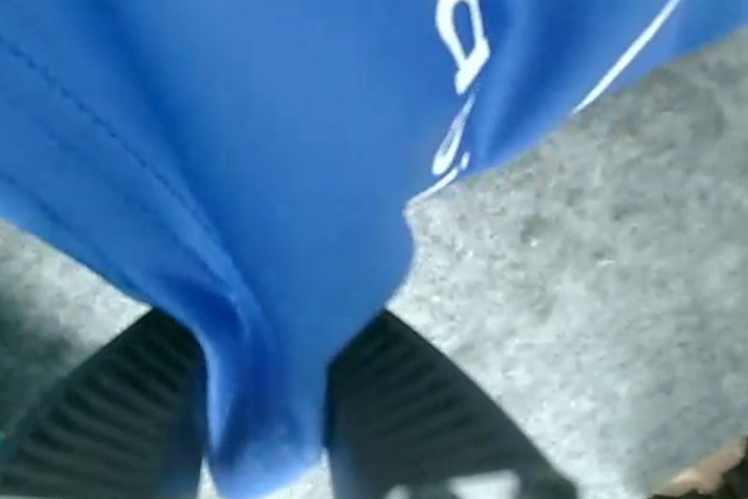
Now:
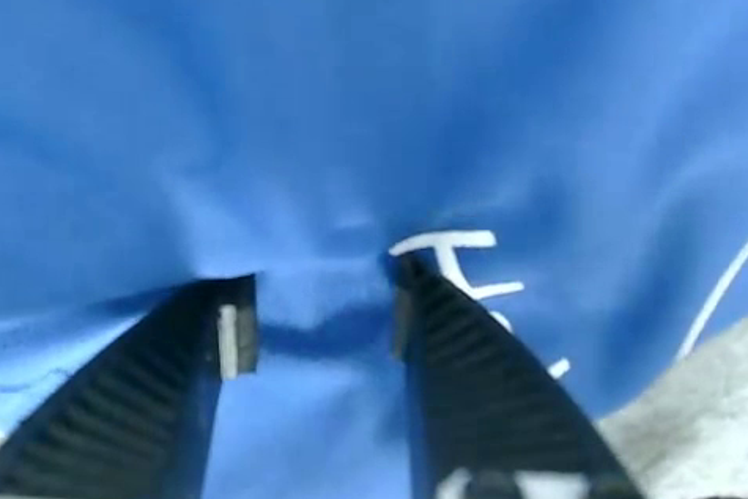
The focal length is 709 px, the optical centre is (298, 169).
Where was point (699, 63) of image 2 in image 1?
out of view
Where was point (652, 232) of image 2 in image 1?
out of view
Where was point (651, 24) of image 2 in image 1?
out of view
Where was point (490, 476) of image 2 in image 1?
on the gripper
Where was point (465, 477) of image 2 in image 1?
on the gripper
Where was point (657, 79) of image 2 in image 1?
out of view
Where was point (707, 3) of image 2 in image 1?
out of view
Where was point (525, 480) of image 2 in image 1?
on the gripper
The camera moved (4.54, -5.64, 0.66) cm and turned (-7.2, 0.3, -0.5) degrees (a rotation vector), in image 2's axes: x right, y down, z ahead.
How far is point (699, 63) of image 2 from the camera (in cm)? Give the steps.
Match in image 1: out of view, so can't triangulate
Depth ~ 11.4 cm
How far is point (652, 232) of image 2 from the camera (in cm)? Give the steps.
Match in image 1: out of view, so can't triangulate
Depth ~ 13.3 cm
